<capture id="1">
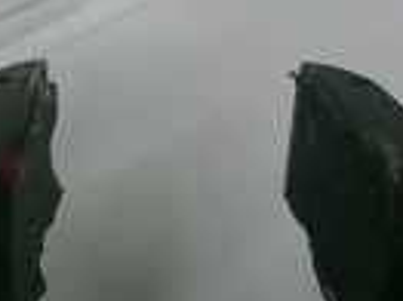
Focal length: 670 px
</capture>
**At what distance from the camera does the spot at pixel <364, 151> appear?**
Approx. 0.083 meters.

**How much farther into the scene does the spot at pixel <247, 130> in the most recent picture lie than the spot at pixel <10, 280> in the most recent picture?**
Approx. 0.084 meters.

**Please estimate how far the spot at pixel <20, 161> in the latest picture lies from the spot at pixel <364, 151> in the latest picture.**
Approx. 0.041 meters.

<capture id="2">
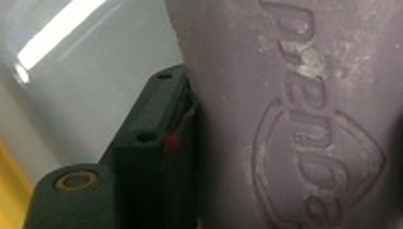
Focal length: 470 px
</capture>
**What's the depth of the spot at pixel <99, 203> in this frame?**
Approx. 0.065 meters.

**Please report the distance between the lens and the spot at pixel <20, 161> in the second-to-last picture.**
Approx. 0.076 meters.

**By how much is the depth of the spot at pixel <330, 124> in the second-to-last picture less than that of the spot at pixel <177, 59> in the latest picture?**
0.074 meters.

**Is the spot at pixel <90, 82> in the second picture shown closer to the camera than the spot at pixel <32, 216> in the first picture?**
No.

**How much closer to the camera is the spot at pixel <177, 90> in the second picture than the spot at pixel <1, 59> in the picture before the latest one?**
0.066 meters.

